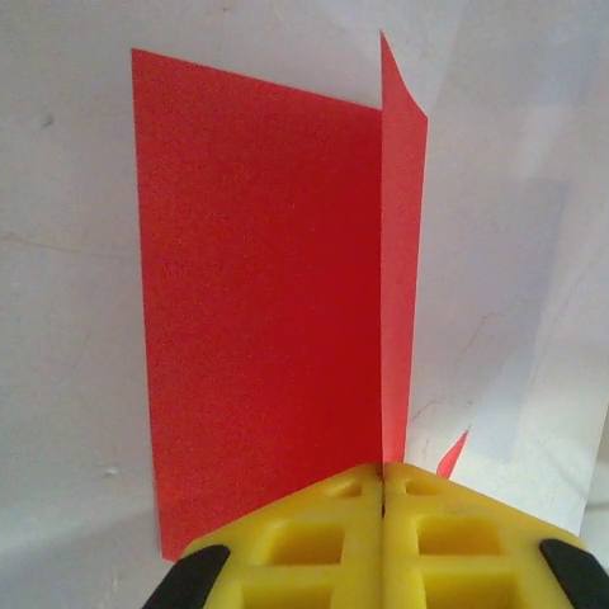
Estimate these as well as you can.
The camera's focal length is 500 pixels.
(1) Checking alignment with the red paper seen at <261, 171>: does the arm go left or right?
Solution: left
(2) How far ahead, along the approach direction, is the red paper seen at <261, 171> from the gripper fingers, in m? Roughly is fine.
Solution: 0.04 meters
